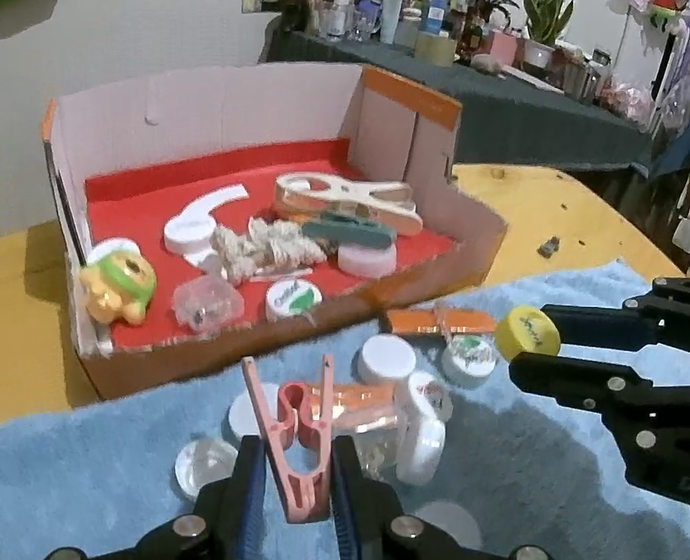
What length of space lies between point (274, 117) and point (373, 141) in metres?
0.096

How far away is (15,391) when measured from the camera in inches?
6.96

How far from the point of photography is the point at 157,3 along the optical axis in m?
0.834

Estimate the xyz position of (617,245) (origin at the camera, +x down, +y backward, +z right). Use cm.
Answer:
(-5.6, -43.8, 34.1)

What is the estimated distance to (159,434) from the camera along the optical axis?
6.73 inches

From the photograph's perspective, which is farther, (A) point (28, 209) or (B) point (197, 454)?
(A) point (28, 209)

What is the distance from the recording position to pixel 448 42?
2.749 ft

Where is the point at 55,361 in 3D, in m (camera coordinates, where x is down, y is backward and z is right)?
(0.043, -0.199, -0.171)

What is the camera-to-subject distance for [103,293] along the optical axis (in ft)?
0.643

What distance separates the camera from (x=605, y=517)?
17.1 cm

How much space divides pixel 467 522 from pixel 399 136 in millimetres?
307

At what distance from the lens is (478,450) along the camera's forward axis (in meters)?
0.195

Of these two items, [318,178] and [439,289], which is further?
[318,178]

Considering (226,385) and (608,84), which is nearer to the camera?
(226,385)

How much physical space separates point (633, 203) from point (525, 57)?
0.726 m

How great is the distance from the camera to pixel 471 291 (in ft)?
0.970

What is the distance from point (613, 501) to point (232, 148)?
0.391 m

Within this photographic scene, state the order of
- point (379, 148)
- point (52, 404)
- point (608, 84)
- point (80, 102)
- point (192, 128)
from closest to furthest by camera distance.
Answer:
point (52, 404) → point (80, 102) → point (192, 128) → point (379, 148) → point (608, 84)

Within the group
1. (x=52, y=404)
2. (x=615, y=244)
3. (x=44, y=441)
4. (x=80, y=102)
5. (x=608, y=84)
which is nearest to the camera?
(x=44, y=441)

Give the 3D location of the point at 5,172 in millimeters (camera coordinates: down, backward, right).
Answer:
(-350, -846, -922)

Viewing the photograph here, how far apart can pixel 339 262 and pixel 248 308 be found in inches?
2.78

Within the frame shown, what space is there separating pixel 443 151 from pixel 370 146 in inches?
3.75

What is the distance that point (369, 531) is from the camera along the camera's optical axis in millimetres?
72
